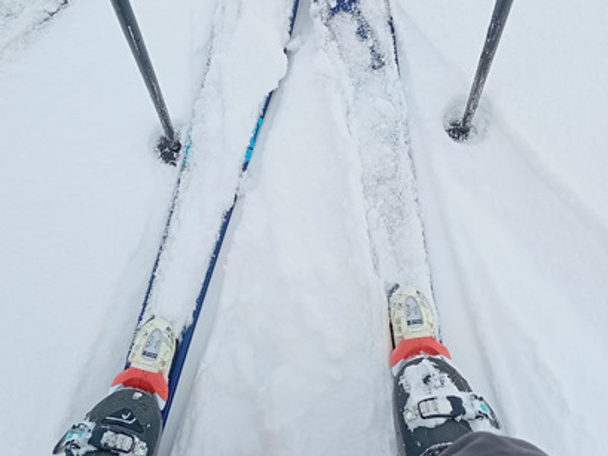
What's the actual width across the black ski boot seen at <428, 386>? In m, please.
0.10 metres
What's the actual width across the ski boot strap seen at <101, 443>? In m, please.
0.03 metres
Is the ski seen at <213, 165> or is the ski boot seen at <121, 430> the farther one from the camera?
the ski
